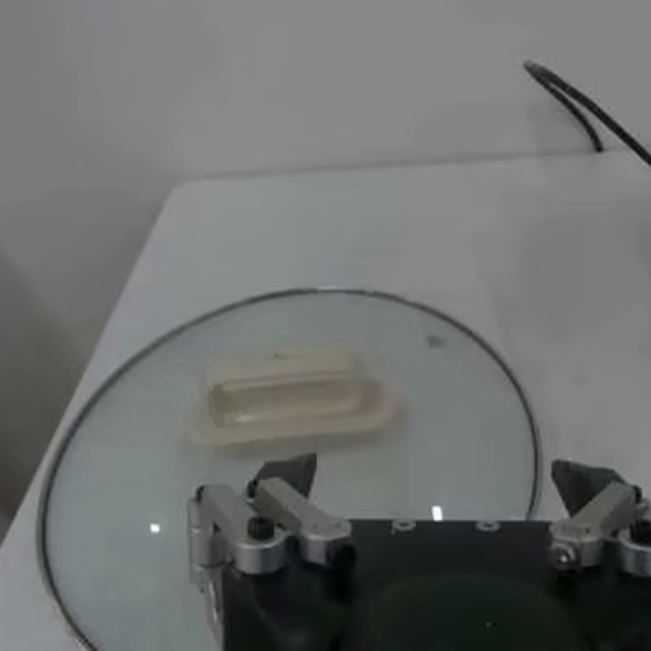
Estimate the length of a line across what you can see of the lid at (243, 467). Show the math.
Physical span ≈ 28.0 cm
Edges: (40, 554), (497, 359)
Span in pixels = √((497 − 40)² + (554 − 359)²) = 497 px
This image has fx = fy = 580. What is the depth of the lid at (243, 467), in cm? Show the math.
Distance = focal length × physical span ÷ span in pixels = 580 × 28.0 ÷ 497 = 32.7 cm
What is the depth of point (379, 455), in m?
0.334
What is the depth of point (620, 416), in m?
0.358
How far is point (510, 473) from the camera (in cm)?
32.3
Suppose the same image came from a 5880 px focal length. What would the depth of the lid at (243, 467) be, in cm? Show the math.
Distance = focal length × physical span ÷ span in pixels = 5880 × 28.0 ÷ 497 = 331.3 cm
